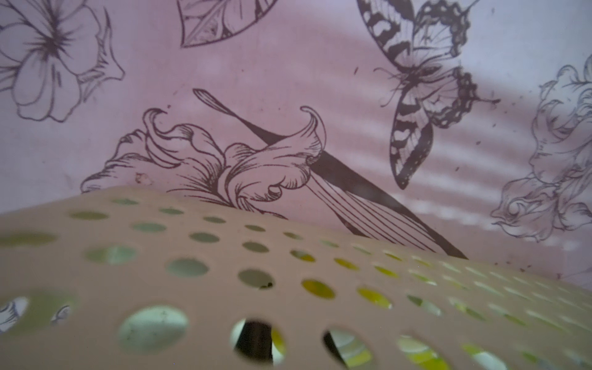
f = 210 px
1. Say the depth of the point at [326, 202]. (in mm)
103 millimetres
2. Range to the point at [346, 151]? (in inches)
3.9 inches
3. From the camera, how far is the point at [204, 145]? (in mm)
91 millimetres
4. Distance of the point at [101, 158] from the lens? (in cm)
8.6 centimetres
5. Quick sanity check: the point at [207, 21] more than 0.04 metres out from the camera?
yes
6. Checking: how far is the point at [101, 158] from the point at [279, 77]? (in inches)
3.2 inches
